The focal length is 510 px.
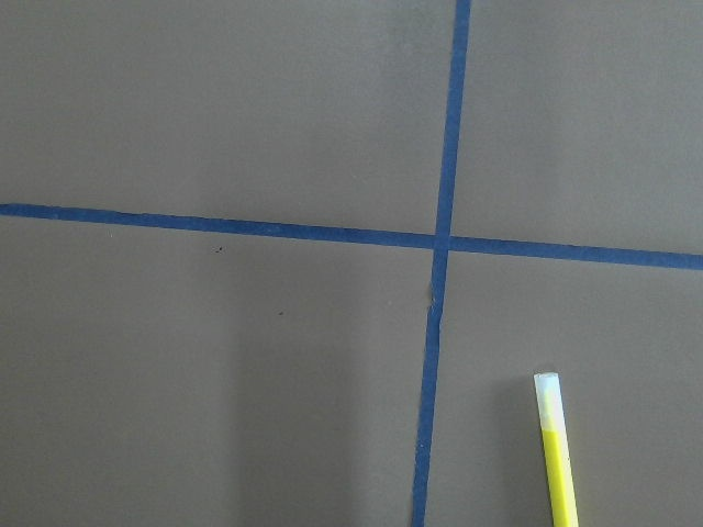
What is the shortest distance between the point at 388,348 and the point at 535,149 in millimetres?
170

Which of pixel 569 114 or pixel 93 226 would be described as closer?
pixel 569 114

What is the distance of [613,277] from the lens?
34.3 centimetres

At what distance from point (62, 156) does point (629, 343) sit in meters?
0.428

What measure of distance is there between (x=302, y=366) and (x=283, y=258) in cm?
7.8

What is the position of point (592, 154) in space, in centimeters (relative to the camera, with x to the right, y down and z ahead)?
(16.2, -7.3, 34.3)

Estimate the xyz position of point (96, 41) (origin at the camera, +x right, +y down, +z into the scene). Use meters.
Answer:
(-0.191, -0.164, 0.377)

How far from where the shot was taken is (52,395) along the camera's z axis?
15.09 inches

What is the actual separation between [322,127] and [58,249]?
218 mm

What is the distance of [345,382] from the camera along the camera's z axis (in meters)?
0.361

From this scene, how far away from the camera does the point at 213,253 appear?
370 millimetres

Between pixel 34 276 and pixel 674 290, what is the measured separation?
459 mm

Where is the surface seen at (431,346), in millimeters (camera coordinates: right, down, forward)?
(55, 59, 355)

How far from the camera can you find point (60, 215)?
0.381 meters

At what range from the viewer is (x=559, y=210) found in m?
0.346

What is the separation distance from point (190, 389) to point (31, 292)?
14.4 cm

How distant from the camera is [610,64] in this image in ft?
1.120

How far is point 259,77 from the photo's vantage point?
1.198 feet

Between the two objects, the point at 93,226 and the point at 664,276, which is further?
the point at 93,226

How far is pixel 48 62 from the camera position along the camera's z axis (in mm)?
381
